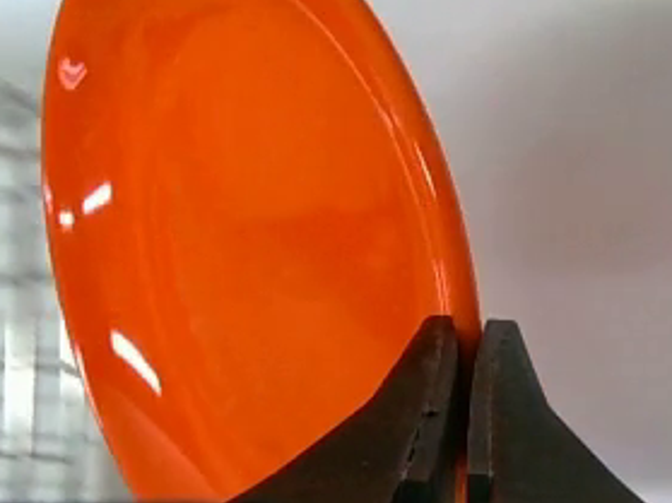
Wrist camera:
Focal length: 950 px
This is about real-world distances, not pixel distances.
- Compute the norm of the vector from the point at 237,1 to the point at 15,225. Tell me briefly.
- About 9.5 in.
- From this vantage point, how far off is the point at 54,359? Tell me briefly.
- Estimated at 15.0 in.
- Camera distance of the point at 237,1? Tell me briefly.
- Somewhere near 7.2 in.
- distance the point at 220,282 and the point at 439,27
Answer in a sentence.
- I get 6.3 in.
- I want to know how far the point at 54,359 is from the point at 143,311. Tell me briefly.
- About 6.7 in apart.
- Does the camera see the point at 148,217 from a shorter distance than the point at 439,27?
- yes
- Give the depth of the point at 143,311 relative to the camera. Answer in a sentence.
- I'd estimate 8.9 in.
